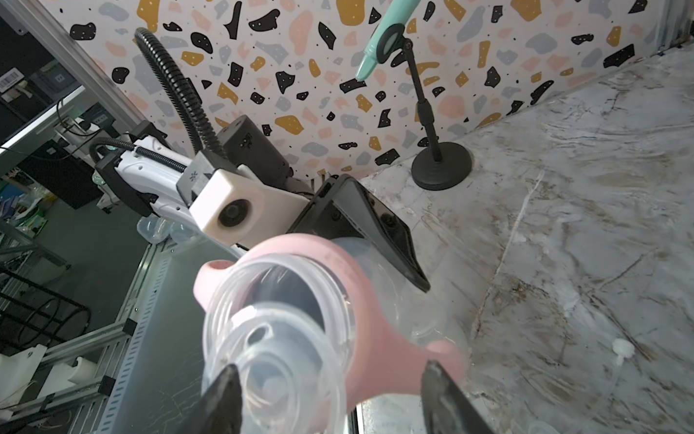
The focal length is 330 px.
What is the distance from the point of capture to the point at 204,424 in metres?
0.072

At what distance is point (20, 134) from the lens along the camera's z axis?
65.9 centimetres

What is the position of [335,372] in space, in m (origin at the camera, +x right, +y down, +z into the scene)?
(-0.004, 0.041, 0.097)

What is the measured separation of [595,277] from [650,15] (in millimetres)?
537

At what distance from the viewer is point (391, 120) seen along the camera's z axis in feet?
2.393

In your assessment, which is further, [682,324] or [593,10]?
[593,10]

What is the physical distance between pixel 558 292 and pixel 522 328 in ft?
0.219

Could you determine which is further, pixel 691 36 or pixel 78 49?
pixel 691 36

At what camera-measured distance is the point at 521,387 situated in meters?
0.405

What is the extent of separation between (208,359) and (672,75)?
2.659 feet

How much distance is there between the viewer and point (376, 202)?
220 mm

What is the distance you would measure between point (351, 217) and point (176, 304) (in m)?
0.670

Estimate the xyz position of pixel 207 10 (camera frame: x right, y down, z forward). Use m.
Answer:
(-0.250, -0.343, 0.547)

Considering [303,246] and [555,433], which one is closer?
[303,246]

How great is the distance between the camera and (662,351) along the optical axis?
376 millimetres

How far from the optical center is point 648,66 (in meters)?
0.607

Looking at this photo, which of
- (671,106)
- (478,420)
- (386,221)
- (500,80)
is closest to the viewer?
(478,420)

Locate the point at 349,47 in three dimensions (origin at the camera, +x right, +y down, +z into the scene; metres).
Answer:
(0.003, -0.307, 0.616)

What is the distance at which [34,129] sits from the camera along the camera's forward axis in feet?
2.208

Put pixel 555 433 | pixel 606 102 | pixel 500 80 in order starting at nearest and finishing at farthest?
pixel 555 433 < pixel 606 102 < pixel 500 80

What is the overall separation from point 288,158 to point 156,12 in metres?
0.363

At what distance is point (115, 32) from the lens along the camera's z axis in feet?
1.801

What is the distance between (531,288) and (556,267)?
0.146ft
